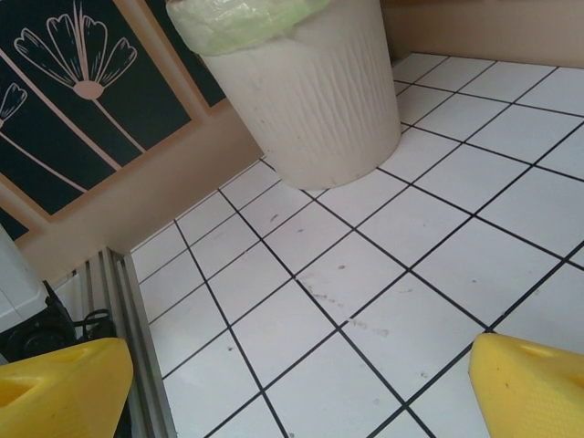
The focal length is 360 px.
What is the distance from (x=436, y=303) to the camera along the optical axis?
0.354 m

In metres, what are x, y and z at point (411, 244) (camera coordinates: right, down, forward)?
(0.138, 0.025, 0.416)

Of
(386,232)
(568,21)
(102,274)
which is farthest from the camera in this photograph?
(102,274)

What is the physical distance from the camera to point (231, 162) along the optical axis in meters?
0.763

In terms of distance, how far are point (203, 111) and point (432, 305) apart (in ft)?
1.794

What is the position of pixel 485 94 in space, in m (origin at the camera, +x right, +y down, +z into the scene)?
(0.301, -0.199, 0.554)

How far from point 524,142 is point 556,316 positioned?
24.5 cm

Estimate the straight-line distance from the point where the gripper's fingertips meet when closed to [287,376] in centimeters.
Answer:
29.7

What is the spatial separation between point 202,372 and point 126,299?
22.8cm

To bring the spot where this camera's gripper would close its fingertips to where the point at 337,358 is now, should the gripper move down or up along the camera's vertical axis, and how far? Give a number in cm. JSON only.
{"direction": "down", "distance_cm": 10.0}

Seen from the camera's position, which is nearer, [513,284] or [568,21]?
[513,284]

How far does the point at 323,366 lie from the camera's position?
0.357 m

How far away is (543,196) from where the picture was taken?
0.388 metres

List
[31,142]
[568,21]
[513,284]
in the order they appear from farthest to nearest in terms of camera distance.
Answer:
[31,142]
[568,21]
[513,284]

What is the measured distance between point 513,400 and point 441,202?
0.395 m

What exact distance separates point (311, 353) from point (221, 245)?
0.252 meters

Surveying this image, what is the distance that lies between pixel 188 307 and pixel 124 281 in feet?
0.598

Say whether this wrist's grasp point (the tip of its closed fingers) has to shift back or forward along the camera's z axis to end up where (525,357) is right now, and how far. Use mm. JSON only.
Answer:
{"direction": "back", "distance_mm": 18}

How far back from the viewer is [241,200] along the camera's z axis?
0.630m

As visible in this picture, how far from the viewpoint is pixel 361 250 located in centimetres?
44.0

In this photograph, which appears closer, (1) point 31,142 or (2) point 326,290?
(2) point 326,290

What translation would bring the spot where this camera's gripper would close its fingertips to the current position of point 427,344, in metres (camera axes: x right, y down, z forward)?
(0.123, 0.077, 0.237)

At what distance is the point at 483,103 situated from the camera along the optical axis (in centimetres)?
54.1

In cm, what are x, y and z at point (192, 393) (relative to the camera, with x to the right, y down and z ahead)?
(-10.9, 18.9, 39.6)

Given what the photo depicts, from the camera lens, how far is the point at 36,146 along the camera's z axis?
58.6 centimetres

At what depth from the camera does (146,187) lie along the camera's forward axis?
701mm

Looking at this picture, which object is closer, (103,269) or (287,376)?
(287,376)
